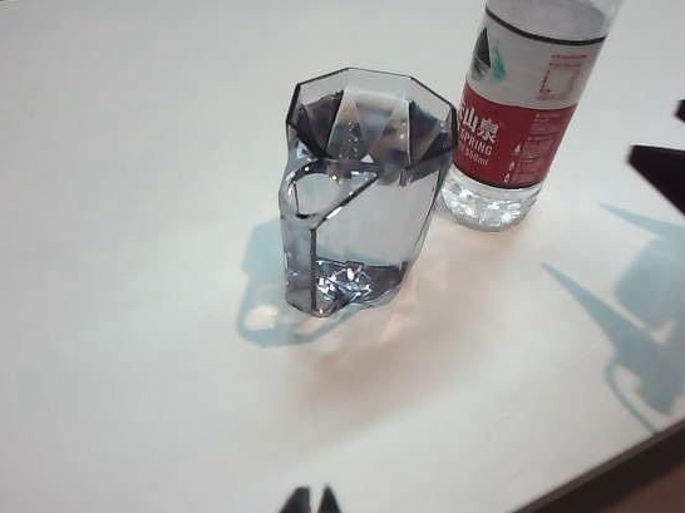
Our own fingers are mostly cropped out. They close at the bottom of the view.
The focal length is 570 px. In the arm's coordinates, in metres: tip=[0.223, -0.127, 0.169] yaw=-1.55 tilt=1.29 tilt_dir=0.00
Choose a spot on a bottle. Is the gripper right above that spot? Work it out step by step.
Bottle: at (543, 26)
Going straight down, the gripper lands: below the image
Offset right in the image ≈ 0.091 m
Offset up in the image ≈ 0.244 m
Image right, in the arm's axes = (cos(yaw), sin(yaw)) = (cos(-1.55), sin(-1.55)) = (0.021, -1.000)
Image up, in the arm's axes = (-sin(yaw), cos(yaw)) = (1.000, 0.021)
Move = offset right * image right + offset up * image up = 0.091 * (0.021, -1.000) + 0.244 * (1.000, 0.021) = (0.246, -0.086) m
Goal = tip + move = (0.223, -0.127) + (0.246, -0.086) = (0.469, -0.213) m
Length of the move = sqrt(0.246^2 + (-0.086)^2) = 0.261 m
Lined up (within 0.02 m)? 0.261 >= 0.02, so no
